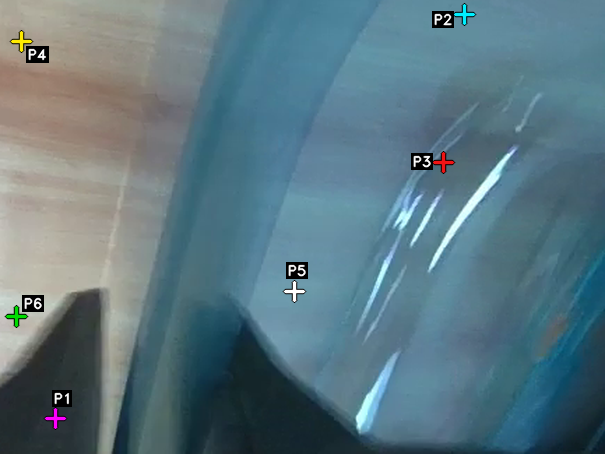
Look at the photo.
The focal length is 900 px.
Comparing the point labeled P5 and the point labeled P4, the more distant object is the point labeled P5.
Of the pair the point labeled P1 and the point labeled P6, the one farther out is the point labeled P6.
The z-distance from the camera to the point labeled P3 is 0.20 meters.
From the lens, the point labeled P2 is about 0.18 meters away.
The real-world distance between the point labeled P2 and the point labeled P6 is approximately 0.11 meters.
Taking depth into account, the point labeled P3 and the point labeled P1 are 0.13 meters apart.
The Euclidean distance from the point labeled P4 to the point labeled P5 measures 0.09 meters.
